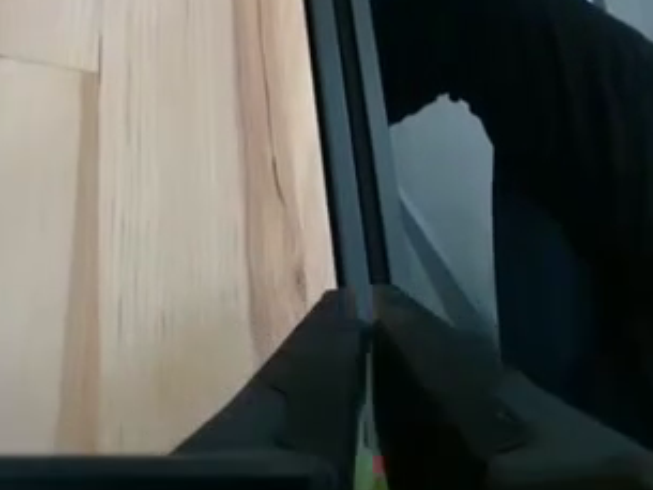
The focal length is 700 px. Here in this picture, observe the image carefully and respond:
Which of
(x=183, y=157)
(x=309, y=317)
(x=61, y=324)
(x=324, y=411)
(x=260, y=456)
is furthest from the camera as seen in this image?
(x=183, y=157)

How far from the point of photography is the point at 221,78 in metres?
0.162

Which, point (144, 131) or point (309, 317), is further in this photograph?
point (144, 131)

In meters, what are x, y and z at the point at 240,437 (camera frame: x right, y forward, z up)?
(-0.008, 0.062, -0.017)

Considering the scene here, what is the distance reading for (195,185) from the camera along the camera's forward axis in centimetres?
15.0

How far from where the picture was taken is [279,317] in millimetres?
154

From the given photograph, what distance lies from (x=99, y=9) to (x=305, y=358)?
0.349ft

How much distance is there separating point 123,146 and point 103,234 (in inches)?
0.79

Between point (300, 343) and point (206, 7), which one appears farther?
point (206, 7)

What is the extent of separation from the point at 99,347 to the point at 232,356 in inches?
1.10

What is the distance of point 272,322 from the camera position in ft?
0.501

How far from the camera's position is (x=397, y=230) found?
178mm

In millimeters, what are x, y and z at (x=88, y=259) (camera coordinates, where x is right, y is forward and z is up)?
(-46, 133, -3)

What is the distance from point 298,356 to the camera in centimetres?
8.1

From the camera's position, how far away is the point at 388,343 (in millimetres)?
89

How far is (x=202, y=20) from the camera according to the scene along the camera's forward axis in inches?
6.45

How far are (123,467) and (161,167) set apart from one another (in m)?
0.117

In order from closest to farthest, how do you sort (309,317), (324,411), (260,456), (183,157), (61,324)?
(260,456), (324,411), (309,317), (61,324), (183,157)

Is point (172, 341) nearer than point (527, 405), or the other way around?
point (527, 405)

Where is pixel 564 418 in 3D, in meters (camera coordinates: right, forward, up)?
(0.022, 0.067, -0.016)

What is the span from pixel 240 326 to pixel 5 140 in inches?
2.38

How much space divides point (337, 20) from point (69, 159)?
0.090m

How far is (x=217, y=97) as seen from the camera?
0.160 meters
